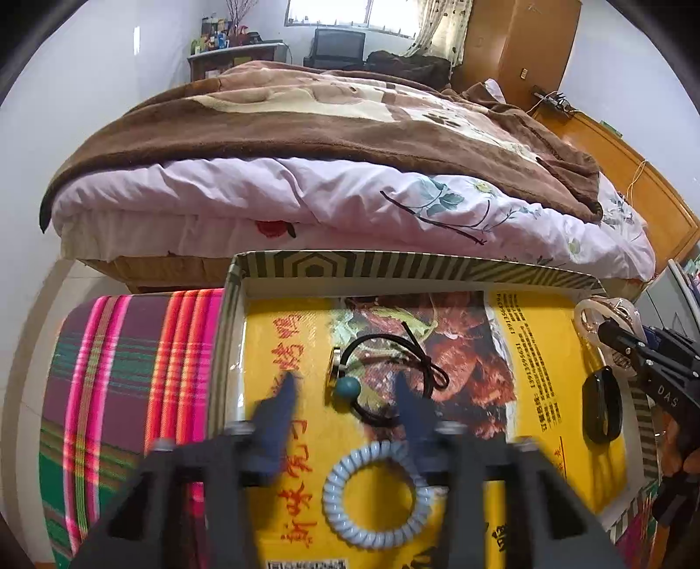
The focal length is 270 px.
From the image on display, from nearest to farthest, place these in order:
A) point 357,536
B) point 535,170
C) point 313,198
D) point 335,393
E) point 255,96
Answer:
point 357,536 → point 335,393 → point 313,198 → point 255,96 → point 535,170

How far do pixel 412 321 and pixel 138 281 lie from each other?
526 mm

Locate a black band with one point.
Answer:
(606, 409)

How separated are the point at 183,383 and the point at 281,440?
0.279 feet

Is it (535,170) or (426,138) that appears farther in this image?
(535,170)

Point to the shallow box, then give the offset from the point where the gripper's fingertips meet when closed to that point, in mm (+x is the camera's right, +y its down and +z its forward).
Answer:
(394, 263), offset (28, -60, 27)

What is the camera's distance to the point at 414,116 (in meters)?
0.656

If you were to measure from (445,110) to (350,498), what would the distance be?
125.0 centimetres

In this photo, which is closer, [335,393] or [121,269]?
[335,393]

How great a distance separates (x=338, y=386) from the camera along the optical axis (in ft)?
0.416

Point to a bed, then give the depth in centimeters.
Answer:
(350, 197), 35.8 centimeters

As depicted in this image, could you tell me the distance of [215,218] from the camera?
36.9 cm

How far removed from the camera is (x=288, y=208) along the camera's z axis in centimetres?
36.3

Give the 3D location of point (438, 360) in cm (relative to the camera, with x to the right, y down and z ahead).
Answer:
(5.4, 3.2, 15.1)

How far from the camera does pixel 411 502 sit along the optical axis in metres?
0.101

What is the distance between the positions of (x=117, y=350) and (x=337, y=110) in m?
0.688

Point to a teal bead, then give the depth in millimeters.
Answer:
[348, 388], 126 millimeters

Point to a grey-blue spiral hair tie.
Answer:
(376,495)

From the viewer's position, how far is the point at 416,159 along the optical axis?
420 mm

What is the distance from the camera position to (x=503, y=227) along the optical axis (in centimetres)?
39.1

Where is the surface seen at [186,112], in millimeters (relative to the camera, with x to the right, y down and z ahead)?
(-351, -424, 392)

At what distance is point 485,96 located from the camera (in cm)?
115.6
